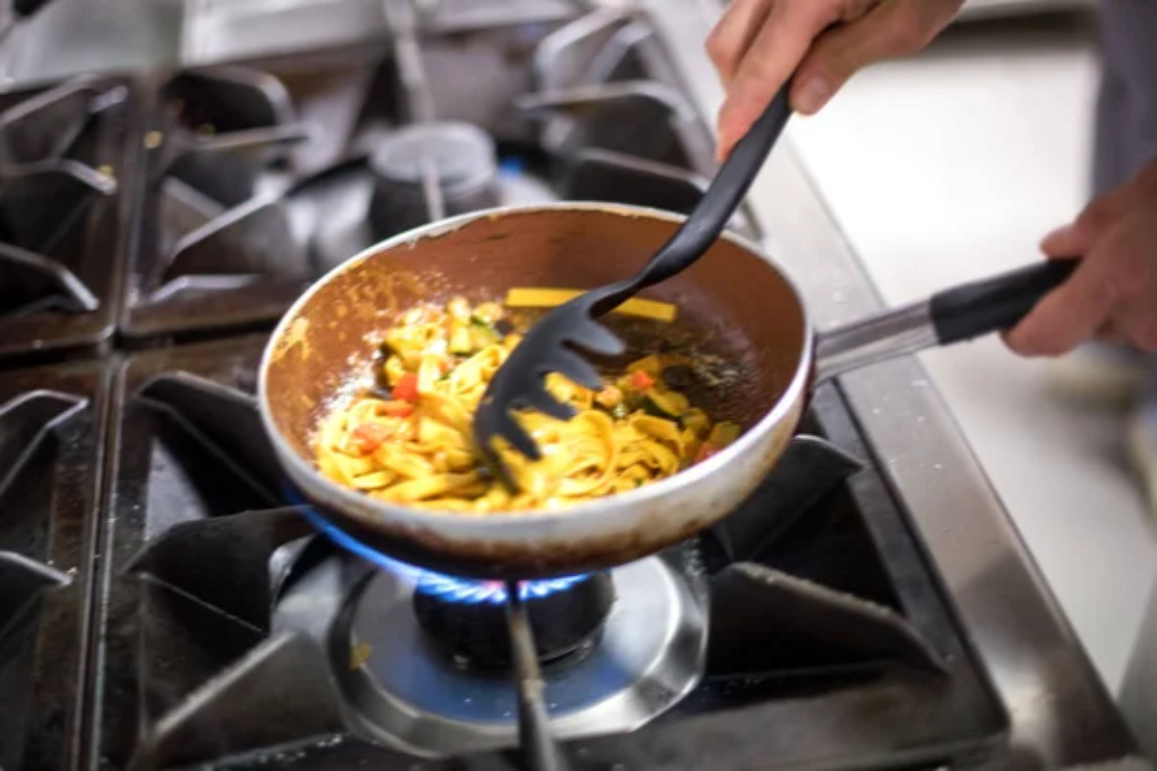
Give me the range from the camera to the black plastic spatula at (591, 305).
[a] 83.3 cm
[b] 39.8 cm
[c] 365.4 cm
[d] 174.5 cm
[a] 83.3 cm
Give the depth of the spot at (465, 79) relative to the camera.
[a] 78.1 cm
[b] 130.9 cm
[b] 130.9 cm
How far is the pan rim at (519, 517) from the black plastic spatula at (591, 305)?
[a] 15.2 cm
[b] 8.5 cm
[a] 15.2 cm
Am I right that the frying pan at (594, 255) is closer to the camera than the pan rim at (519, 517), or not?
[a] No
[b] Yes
[a] No
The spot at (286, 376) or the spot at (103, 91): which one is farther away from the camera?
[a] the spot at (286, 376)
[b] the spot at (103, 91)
[b] the spot at (103, 91)
